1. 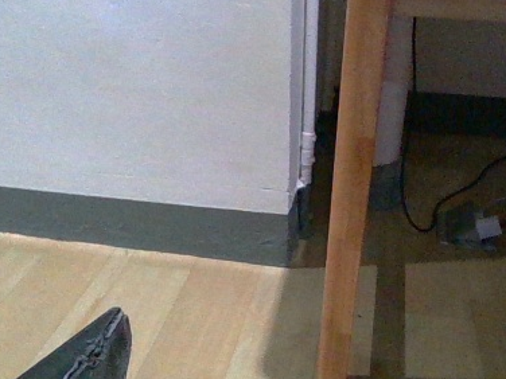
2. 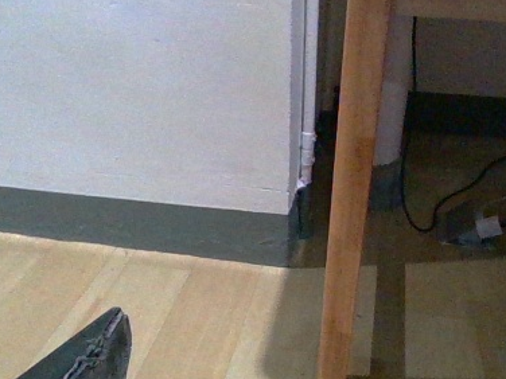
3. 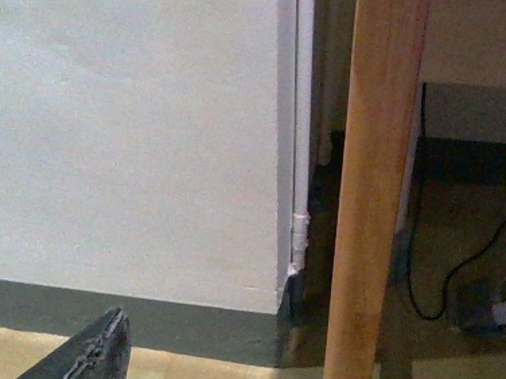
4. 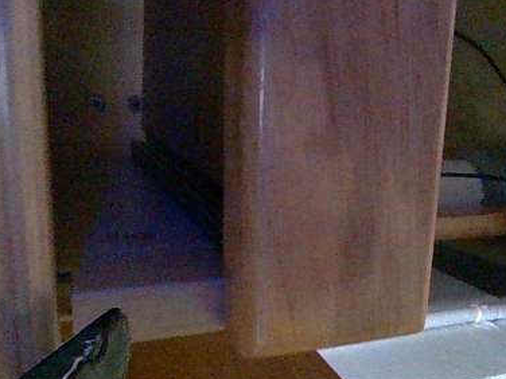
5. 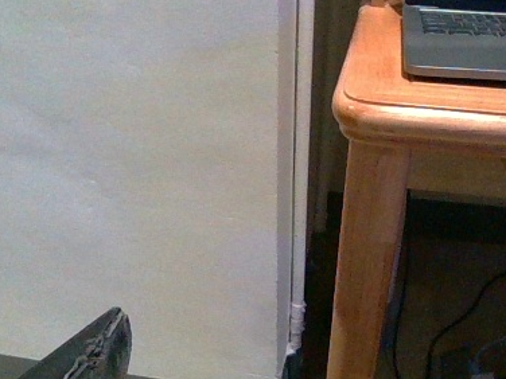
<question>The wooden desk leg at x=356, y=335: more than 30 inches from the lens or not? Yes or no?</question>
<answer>No.</answer>
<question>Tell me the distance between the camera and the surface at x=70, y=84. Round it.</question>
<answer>About 27 inches.</answer>
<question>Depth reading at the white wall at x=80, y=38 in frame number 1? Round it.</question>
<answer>Looks like 32 inches.</answer>
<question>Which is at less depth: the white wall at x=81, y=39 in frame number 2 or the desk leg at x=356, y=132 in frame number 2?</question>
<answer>The closer one is the desk leg.</answer>
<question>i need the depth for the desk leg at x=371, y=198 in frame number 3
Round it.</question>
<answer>Depth: 14 inches.</answer>
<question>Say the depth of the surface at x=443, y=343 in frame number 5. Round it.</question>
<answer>46 inches from the camera.</answer>
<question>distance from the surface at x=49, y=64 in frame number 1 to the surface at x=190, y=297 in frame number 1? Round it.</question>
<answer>Estimated: 17 inches.</answer>
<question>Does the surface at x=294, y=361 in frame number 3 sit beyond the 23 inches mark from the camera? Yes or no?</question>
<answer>Yes.</answer>
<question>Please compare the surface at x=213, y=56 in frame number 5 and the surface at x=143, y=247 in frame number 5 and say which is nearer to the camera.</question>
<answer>The surface at x=213, y=56 in frame number 5.</answer>
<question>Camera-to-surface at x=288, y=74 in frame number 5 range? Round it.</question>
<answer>The surface at x=288, y=74 in frame number 5 sits about 26 inches away.</answer>
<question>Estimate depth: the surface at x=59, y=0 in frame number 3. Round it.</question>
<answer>About 25 inches from the camera.</answer>
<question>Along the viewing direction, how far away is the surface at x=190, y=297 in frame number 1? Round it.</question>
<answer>I'd estimate 35 inches.</answer>
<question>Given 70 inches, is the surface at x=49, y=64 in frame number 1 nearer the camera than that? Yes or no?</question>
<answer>Yes.</answer>
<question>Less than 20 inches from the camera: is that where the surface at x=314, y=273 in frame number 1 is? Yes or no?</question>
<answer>No.</answer>
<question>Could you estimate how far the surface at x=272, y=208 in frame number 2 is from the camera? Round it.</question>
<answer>32 inches or so.</answer>
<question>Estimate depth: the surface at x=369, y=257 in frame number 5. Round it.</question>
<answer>It's 15 inches away.</answer>
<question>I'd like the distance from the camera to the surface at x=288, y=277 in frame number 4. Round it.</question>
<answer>Close to 4 inches.</answer>
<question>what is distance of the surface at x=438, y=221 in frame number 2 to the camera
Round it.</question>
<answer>Maybe 43 inches.</answer>
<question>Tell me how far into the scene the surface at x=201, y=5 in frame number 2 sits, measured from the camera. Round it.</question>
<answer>About 30 inches from the camera.</answer>
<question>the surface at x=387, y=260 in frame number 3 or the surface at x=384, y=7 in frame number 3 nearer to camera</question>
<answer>The surface at x=384, y=7 in frame number 3 is closer.</answer>
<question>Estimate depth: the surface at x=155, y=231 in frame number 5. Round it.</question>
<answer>The depth is 31 inches.</answer>
